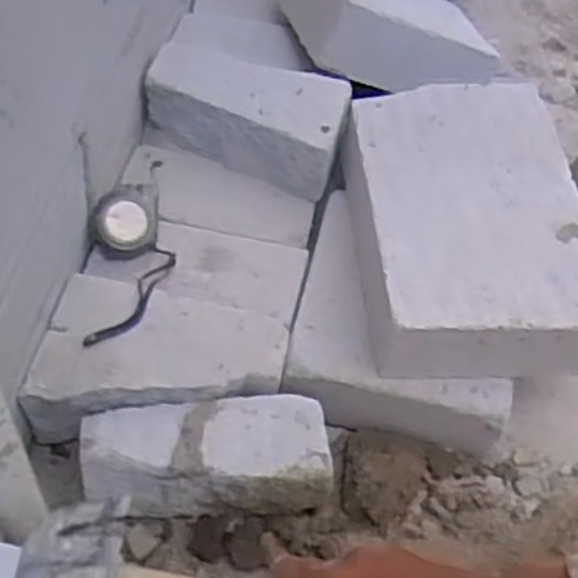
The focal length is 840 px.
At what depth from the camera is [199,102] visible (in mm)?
846

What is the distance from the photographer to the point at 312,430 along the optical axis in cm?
68.1

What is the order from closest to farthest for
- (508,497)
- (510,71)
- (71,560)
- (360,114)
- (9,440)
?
1. (71,560)
2. (9,440)
3. (508,497)
4. (360,114)
5. (510,71)

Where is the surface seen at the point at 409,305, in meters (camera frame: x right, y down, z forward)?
(0.097, 0.013, 0.683)

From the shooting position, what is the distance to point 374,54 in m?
0.876

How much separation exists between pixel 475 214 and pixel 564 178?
11.0cm

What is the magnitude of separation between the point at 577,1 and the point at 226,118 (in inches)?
28.51

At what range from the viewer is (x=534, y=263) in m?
0.731

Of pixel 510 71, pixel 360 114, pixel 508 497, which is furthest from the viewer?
pixel 510 71

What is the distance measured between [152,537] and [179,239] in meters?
0.282

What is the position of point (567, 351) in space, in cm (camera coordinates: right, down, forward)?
(23.2, 5.2, 71.1)

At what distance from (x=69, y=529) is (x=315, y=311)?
0.437 meters

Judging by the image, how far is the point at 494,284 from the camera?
711 mm

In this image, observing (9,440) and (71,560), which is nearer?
(71,560)

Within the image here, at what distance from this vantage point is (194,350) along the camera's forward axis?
2.292 feet

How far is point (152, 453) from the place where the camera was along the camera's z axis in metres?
0.659

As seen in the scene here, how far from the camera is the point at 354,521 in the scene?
716mm

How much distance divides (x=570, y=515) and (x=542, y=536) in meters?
0.039

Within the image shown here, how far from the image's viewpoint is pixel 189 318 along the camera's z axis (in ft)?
2.372

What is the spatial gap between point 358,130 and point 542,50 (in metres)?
0.517

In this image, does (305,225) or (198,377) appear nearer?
(198,377)

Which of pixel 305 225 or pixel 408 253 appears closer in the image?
pixel 408 253

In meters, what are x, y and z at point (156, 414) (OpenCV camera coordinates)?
(-0.109, 0.104, 0.687)
